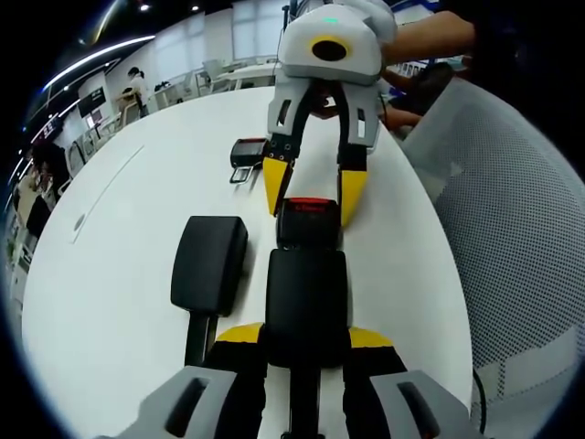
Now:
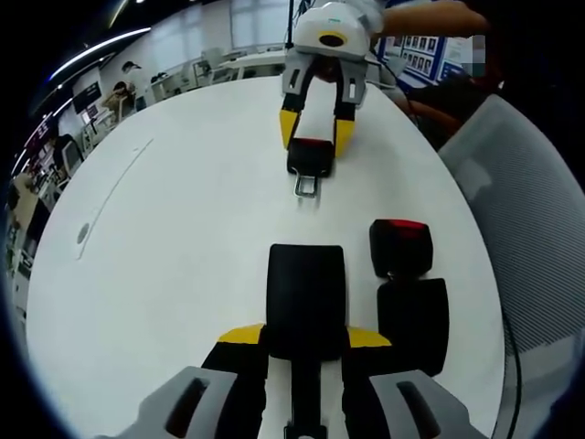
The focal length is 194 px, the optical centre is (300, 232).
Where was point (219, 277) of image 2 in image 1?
[161, 245]
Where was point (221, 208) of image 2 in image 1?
[176, 194]
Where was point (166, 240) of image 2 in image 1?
[134, 220]
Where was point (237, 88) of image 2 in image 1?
[222, 98]
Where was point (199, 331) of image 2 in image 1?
[139, 286]
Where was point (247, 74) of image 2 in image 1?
[244, 85]
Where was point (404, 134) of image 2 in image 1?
hidden
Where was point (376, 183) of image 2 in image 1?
[314, 170]
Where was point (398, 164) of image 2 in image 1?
hidden
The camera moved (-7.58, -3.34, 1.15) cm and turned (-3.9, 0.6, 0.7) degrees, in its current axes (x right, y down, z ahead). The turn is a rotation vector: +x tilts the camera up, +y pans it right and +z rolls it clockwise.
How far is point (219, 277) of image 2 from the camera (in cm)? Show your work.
Match in image 1: (161, 245)
Lens distortion: too large to triangulate
Depth by eye ≈ 15.0 cm
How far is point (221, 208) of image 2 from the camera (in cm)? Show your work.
Match in image 1: (176, 194)
Lens distortion: too large to triangulate
Depth by eye ≈ 18.7 cm
